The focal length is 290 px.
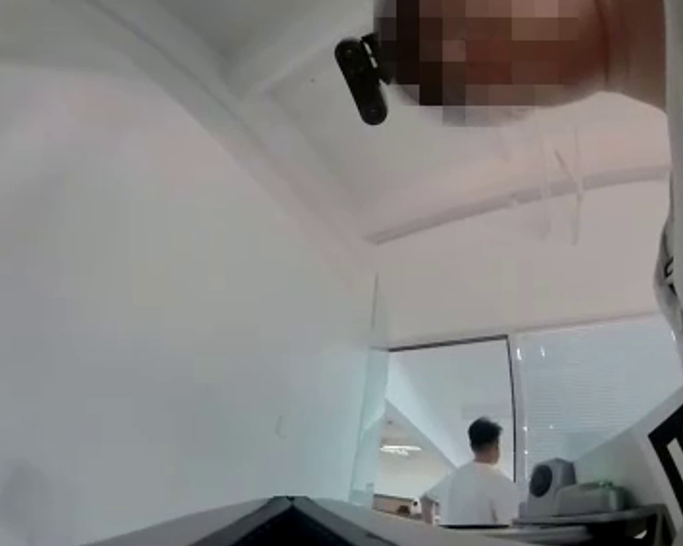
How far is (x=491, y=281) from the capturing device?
204.4cm

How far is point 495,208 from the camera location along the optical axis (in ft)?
7.70

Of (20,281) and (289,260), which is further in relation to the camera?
(289,260)

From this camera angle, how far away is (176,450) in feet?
2.31

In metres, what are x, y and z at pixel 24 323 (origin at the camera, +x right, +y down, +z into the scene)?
(-0.803, 0.073, 0.474)

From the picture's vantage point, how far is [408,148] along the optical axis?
2154 mm

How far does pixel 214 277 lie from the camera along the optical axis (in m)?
1.08

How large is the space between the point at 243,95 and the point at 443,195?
1.61 meters

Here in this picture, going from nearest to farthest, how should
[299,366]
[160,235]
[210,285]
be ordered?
[160,235] → [210,285] → [299,366]

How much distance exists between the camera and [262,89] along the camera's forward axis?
5.880 ft

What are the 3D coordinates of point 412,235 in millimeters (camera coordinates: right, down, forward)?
(637, -345, 2694)

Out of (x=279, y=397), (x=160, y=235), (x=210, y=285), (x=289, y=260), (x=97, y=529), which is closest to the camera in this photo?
(x=97, y=529)

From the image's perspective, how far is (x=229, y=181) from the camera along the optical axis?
1337mm

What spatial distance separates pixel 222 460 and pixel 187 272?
719 millimetres

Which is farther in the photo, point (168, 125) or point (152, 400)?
point (168, 125)

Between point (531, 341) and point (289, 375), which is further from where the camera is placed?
point (531, 341)

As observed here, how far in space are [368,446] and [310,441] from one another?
57.2 cm

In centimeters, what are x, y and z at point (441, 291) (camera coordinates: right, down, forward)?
(75.4, 11.9, 220.4)

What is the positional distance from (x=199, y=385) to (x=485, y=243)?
2217mm

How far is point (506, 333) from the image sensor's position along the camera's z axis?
1.76 meters

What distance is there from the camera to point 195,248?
3.435 feet

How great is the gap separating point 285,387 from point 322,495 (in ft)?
2.02

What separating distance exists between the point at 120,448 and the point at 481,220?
272.2 cm
